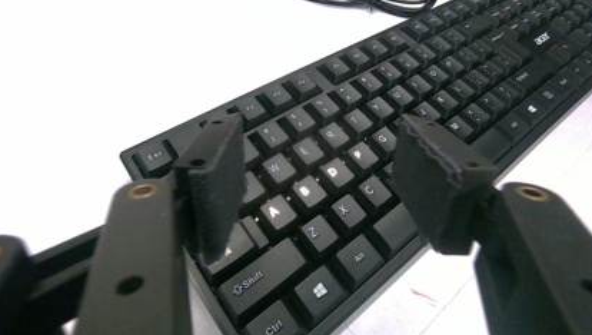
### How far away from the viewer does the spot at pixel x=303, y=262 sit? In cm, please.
13.5 cm

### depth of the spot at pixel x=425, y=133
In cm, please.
9.7 cm

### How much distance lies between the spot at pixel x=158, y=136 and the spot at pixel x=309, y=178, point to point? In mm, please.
82 mm

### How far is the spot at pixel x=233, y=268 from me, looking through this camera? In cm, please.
13.3 cm

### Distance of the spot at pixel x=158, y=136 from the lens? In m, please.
0.162 m

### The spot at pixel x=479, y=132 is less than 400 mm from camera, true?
Yes

